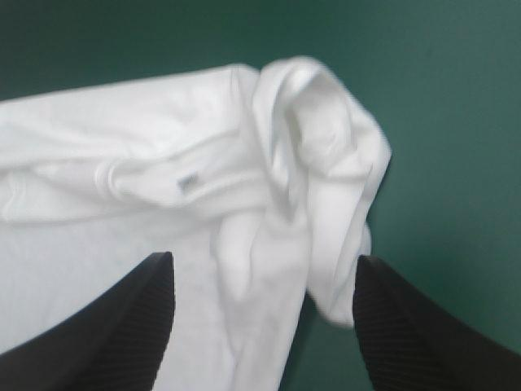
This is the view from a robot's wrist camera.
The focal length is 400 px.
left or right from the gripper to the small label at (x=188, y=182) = Left.
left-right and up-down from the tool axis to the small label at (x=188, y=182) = Left by 5.5 centimeters; down by 3.7 centimeters.
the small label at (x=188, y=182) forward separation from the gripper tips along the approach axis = 17.8 centimeters.
